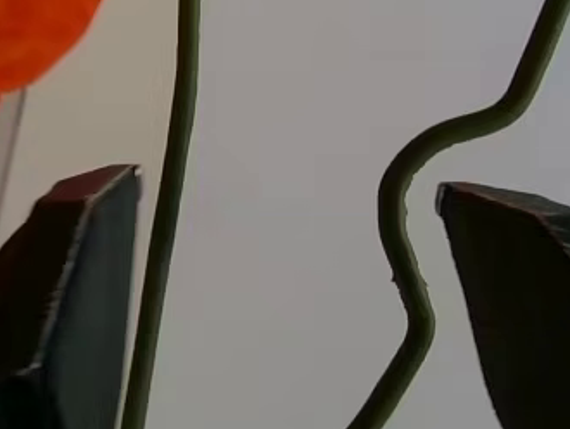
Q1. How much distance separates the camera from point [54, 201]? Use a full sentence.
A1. The camera sees point [54, 201] at a depth of 0.077 metres.

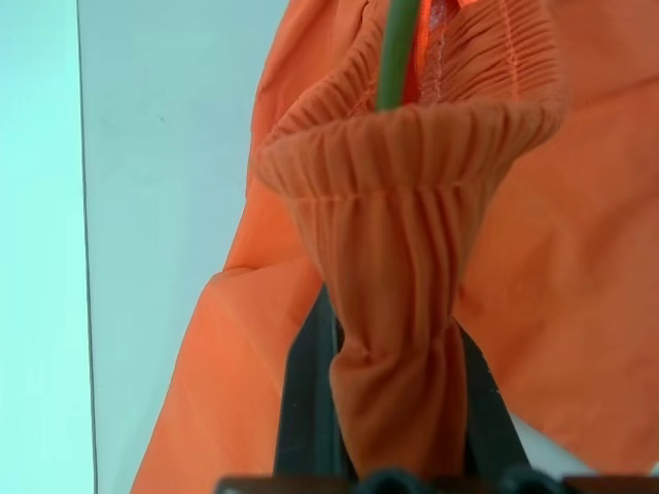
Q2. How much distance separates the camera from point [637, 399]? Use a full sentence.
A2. The camera sees point [637, 399] at a depth of 0.154 metres.

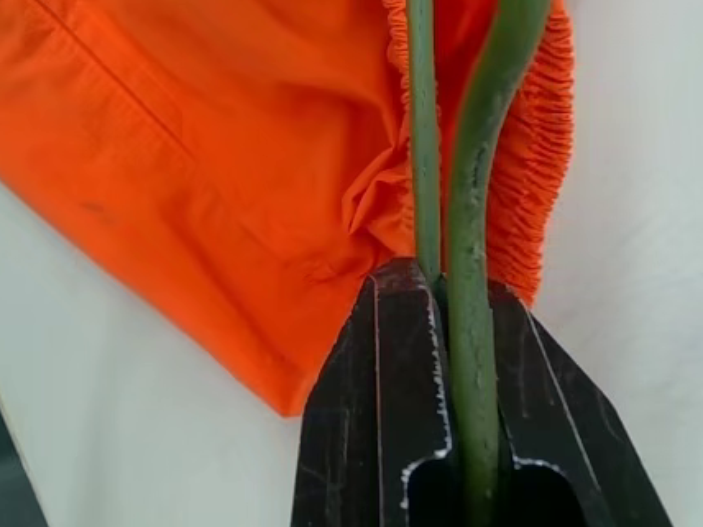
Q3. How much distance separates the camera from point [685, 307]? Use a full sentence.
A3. The camera sees point [685, 307] at a depth of 0.184 metres.

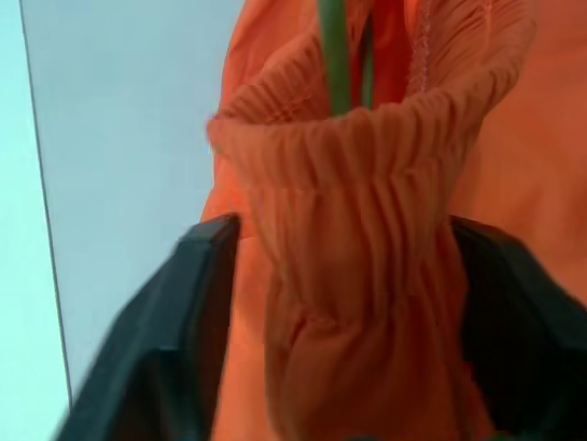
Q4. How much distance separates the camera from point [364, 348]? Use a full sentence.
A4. The camera sees point [364, 348] at a depth of 0.078 metres.

